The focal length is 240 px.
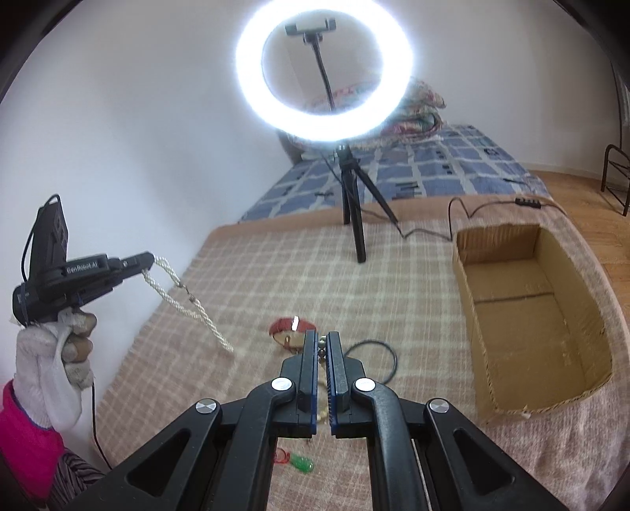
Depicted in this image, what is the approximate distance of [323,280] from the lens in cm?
41.7

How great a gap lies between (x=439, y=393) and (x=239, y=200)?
0.850 meters

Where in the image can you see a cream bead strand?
(322,415)

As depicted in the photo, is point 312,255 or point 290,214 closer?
point 312,255

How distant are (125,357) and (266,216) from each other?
587 mm

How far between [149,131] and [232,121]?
0.383 metres

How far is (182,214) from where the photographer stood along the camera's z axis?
613 mm

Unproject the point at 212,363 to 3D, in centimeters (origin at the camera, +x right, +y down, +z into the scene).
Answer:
(-17.0, 14.7, 34.8)

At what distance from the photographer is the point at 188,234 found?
0.639 meters

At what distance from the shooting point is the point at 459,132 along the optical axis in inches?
38.19

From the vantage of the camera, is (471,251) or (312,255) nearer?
(471,251)

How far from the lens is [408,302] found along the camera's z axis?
1.065 feet

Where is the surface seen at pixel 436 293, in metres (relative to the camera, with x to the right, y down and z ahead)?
(0.172, 0.030, 0.318)

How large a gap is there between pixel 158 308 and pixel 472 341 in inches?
25.50

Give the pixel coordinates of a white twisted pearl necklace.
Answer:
[184,298]

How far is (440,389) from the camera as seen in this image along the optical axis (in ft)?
0.718

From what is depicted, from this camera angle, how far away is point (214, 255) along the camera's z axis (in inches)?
24.70

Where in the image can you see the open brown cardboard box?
[591, 377]

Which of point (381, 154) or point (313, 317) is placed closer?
point (313, 317)

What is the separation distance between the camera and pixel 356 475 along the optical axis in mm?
179
